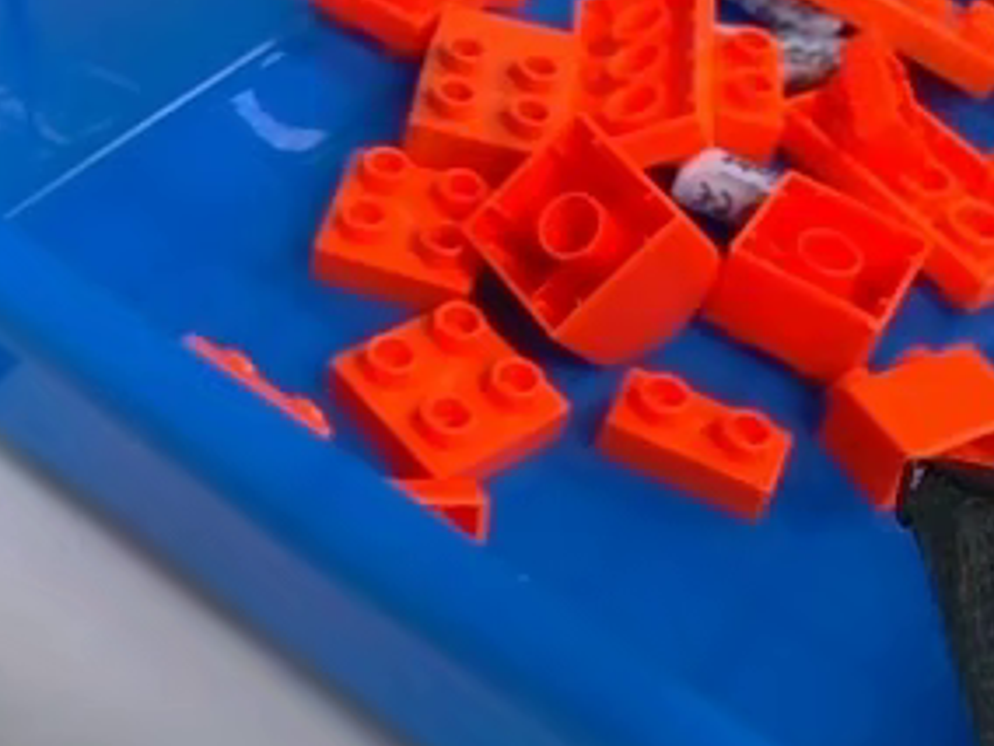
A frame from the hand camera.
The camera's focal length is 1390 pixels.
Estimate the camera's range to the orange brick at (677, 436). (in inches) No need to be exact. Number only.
9
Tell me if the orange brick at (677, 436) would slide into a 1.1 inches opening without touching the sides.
yep
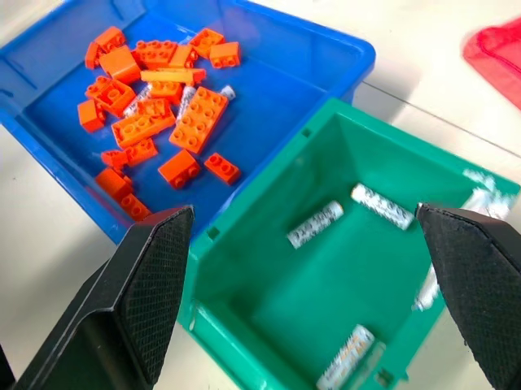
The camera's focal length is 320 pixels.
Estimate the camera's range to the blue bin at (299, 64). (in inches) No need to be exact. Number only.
12
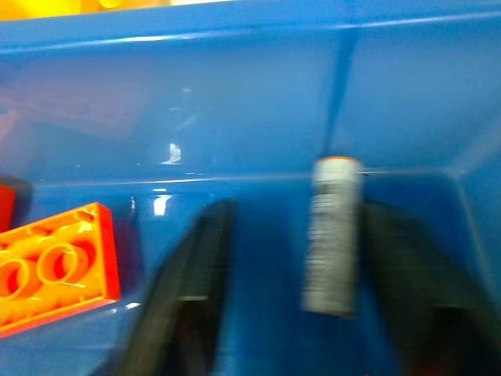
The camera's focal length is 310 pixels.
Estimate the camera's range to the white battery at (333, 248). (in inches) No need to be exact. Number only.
4
